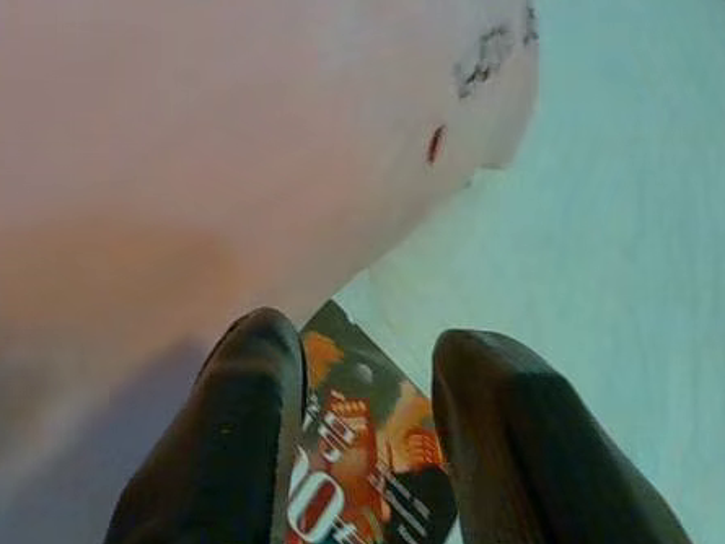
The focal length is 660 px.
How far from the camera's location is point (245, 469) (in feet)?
0.203

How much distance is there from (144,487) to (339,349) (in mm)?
195

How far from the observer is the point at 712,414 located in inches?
17.95

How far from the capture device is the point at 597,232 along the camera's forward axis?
436 mm

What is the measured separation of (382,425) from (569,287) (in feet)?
0.590

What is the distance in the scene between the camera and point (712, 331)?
0.499m

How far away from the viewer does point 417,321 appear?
297 millimetres

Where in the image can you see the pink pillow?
[88,83]

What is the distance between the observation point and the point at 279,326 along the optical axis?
3.93 inches

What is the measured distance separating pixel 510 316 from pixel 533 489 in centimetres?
28.6

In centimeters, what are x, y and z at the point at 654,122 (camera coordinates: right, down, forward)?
(23.8, -12.1, 56.2)

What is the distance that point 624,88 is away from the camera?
21.46 inches

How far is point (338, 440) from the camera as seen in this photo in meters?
0.242

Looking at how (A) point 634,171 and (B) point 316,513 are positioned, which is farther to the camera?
(A) point 634,171

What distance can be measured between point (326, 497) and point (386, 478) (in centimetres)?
3.0

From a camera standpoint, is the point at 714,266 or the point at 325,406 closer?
the point at 325,406

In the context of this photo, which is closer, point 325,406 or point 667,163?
point 325,406

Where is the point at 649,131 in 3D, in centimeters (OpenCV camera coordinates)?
(22.8, -11.2, 54.9)

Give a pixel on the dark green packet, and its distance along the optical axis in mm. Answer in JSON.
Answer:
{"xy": [349, 530], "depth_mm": 233}
